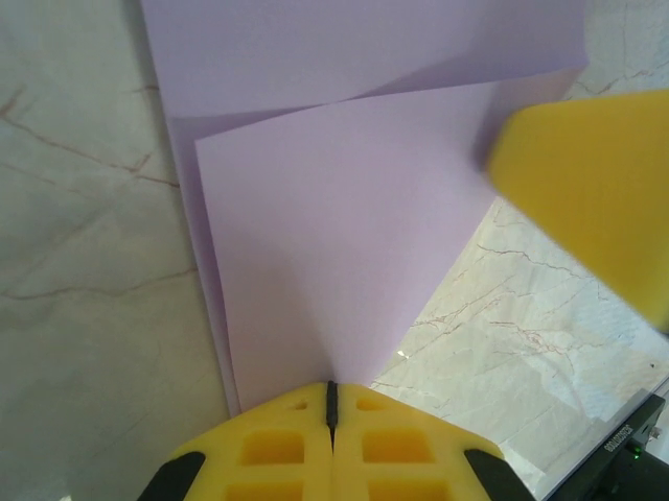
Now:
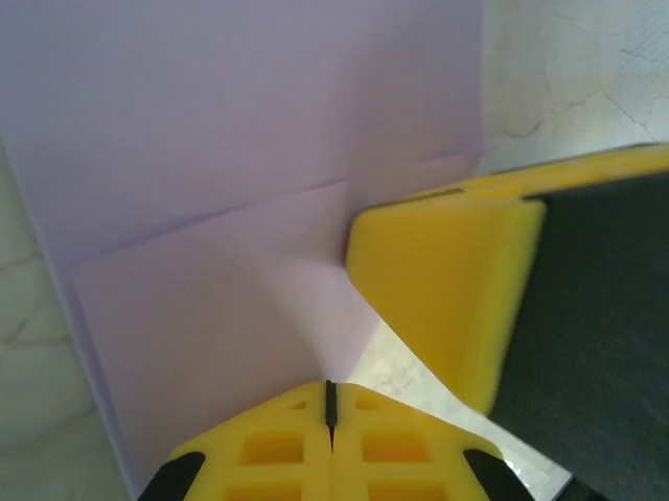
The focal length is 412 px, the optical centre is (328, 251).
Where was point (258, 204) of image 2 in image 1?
[365, 92]
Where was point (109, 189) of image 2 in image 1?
[244, 35]
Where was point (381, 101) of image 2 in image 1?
[483, 16]
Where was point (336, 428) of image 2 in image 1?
on the gripper
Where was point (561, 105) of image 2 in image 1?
[632, 70]
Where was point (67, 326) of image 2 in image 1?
[184, 171]
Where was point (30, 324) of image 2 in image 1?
[154, 158]
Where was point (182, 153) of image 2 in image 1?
[311, 17]
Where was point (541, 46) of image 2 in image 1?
out of view
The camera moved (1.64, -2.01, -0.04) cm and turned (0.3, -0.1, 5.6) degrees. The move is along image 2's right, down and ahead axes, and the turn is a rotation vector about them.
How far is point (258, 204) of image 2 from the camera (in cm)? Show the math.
Same point in image 1: (365, 92)
Lens distortion: small
Corrected for the turn = (365, 92) rotated by (-0.3, 0.1, -5.6) degrees = (350, 92)
Parallax in y = 92 - 204 = -112 px
Pixels from centre = 92 - 251 = -159 px
Depth = (focal length * move down - pixels from centre * move ahead) / parallax = (412 * (-2.01) - (-159) * (-0.04)) / (-112) = (-828.12 - 6.36) / (-112) = -834.48 / (-112) = 7.5 cm
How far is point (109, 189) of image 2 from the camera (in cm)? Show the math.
Same point in image 1: (244, 35)
Lens distortion: small
Corrected for the turn = (244, 35) rotated by (-0.3, 0.1, -5.6) degrees = (224, 47)
Parallax in y = 47 - 189 = -142 px
Pixels from centre = 47 - 251 = -204 px
Depth = (focal length * move down - pixels from centre * move ahead) / parallax = (412 * (-2.01) - (-204) * (-0.04)) / (-142) = (-828.12 - 8.16) / (-142) = -836.28 / (-142) = 5.9 cm
